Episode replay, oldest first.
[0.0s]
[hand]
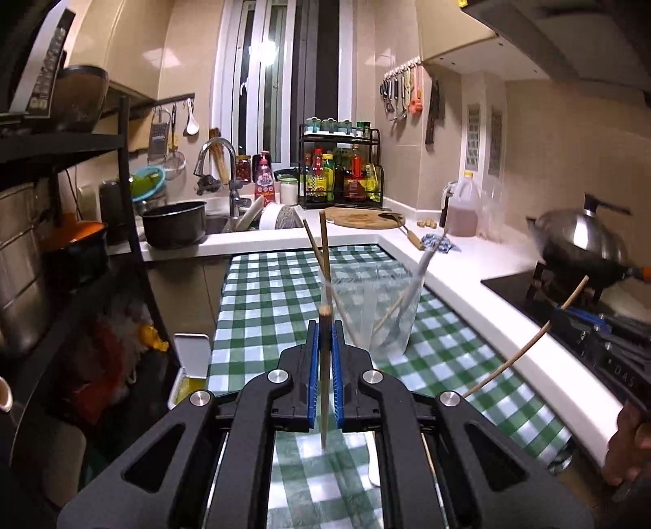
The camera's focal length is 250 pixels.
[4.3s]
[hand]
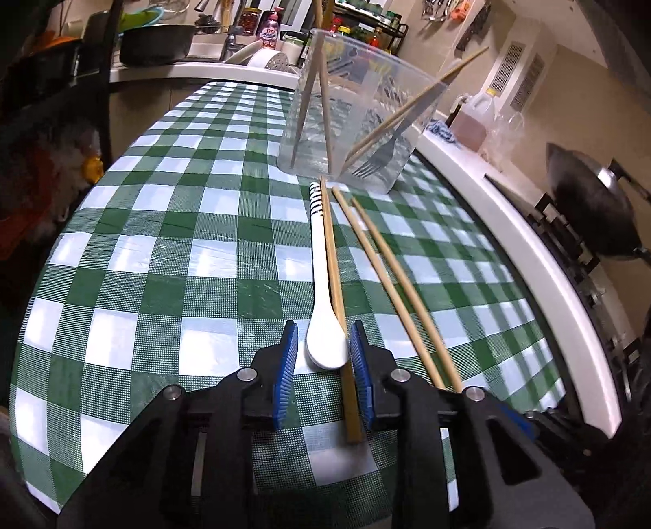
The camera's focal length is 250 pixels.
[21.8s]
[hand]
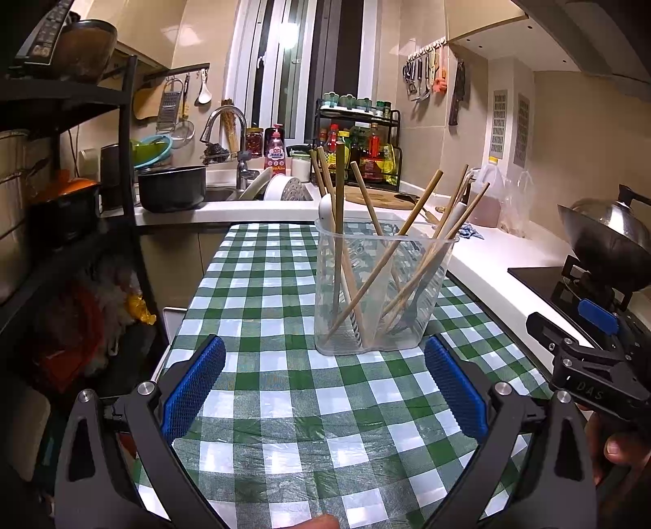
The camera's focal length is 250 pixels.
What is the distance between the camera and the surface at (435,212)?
31.6 inches.

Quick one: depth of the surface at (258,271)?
17.9 inches.

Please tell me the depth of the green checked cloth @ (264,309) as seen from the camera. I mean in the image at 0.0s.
19.8 inches.

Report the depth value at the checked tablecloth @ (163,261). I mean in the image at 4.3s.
5.2 inches.

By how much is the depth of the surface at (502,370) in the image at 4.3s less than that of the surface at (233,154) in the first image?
32.3 inches.

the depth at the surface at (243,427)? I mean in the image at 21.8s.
7.3 inches.

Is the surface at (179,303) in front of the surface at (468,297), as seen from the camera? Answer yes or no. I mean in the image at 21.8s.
No.

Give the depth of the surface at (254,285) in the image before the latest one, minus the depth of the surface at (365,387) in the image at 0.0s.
2.9 inches.

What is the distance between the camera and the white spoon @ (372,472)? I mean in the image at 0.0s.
7.9 inches.

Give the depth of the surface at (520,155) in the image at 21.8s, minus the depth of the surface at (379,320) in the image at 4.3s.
20.4 inches.

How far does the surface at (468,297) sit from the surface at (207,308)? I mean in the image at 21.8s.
17.9 inches.

